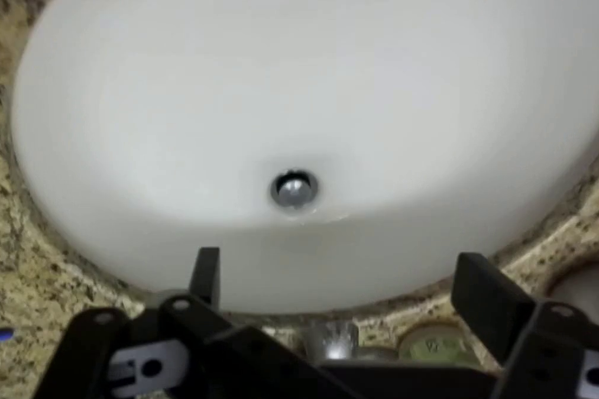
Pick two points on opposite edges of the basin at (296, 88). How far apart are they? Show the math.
Real size ≈ 41.0 cm
Edge pixels: (16, 156), (593, 156)
Apparent size = 593 - 16 = 577 px
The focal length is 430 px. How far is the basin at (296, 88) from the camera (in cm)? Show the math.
Distance = focal length × real size / apparent size = 430 × 41.0 / 577 = 30.6 cm
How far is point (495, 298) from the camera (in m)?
0.134
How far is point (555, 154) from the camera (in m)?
0.321
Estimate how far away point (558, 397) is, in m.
0.080
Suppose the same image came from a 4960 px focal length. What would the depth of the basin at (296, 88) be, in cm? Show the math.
Distance = focal length × real size / apparent size = 4960 × 41.0 / 577 = 352.4 cm
